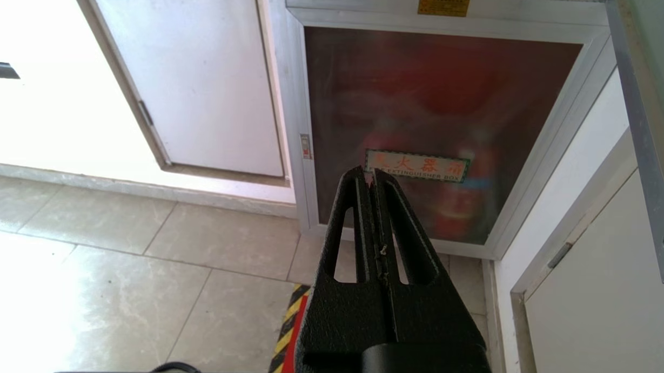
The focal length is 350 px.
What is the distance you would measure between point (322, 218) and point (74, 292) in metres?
0.929

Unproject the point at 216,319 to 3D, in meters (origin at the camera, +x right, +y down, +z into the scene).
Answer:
(-0.388, 0.448, 1.179)

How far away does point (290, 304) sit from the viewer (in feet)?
3.979

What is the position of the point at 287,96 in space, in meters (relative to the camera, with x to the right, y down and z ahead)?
(-0.108, -0.219, 0.853)

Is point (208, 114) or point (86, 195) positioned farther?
point (86, 195)

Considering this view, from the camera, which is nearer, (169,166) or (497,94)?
(497,94)

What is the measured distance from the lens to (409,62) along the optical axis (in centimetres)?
73.7

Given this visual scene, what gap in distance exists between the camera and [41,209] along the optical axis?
60.08 inches

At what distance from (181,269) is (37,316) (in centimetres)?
47.3

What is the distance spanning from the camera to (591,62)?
672mm

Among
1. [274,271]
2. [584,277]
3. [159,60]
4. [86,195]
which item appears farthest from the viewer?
[86,195]

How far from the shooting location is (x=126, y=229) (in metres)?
1.447

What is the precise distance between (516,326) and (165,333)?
42.96 inches

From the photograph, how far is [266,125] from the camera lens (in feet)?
3.956

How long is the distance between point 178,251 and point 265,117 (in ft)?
2.110

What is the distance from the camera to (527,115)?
0.777 meters

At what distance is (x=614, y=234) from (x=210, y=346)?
112.3cm

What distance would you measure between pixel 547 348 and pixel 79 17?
5.120ft

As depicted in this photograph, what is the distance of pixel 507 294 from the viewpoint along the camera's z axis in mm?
1074

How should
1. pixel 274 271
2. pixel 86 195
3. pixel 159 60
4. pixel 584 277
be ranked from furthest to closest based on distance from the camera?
pixel 86 195
pixel 274 271
pixel 159 60
pixel 584 277

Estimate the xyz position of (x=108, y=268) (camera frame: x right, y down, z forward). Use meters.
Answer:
(-0.841, 0.306, 1.320)

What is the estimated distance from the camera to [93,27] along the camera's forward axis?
1.046 m
